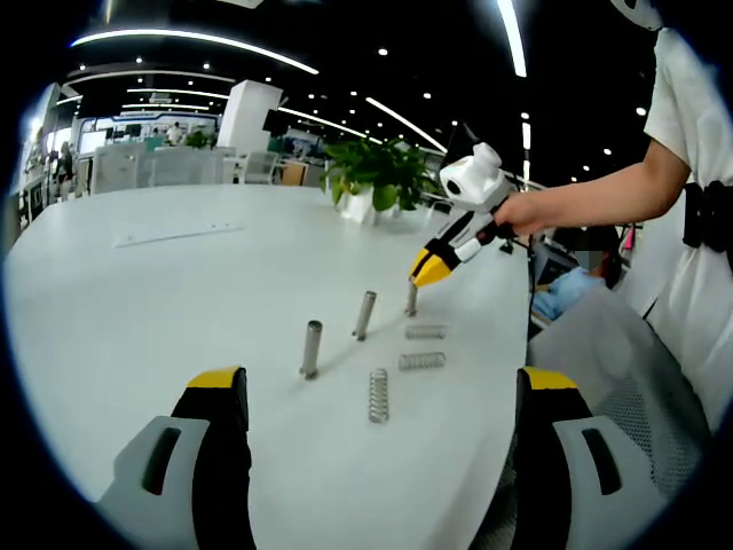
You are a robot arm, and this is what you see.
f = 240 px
* **distance from camera to the pins seen at (310, 350):** 180 mm
* **camera range to pixel (463, 190):** 281 mm
* **closest between pixel (263, 217) and pixel (237, 400):** pixel (237, 400)
* **line length pixel (263, 217) to the pins seen at (310, 350):** 509 mm
* **distance camera to pixel (409, 126):** 5269 mm
* **farther item, pixel (289, 99) vs pixel (254, 177):** pixel (289, 99)
* **depth reading for pixel (544, 307):** 911 mm
